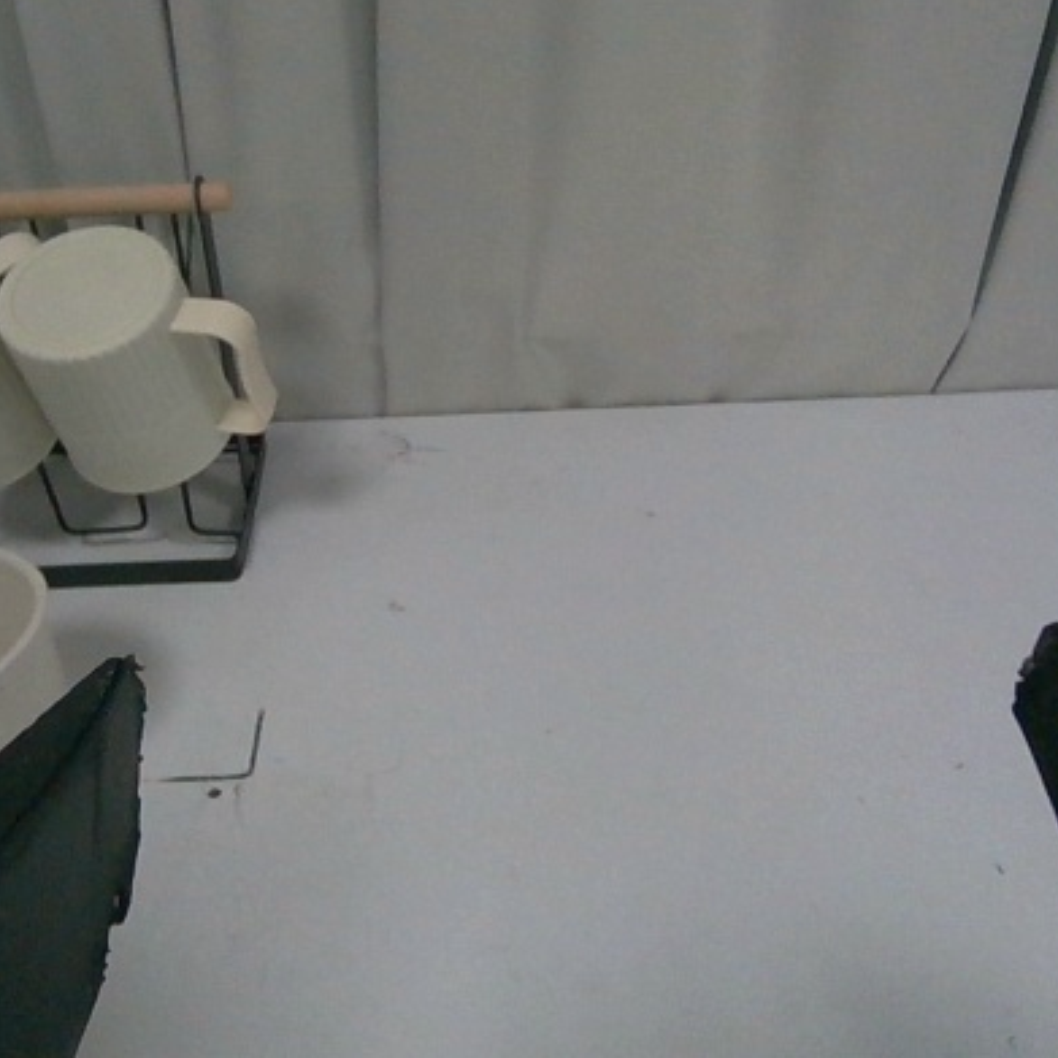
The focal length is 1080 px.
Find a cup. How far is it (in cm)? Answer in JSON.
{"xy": [115, 353], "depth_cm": 41.7}
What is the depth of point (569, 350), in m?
0.622
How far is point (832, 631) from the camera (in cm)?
48.0
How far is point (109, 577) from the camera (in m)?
0.521
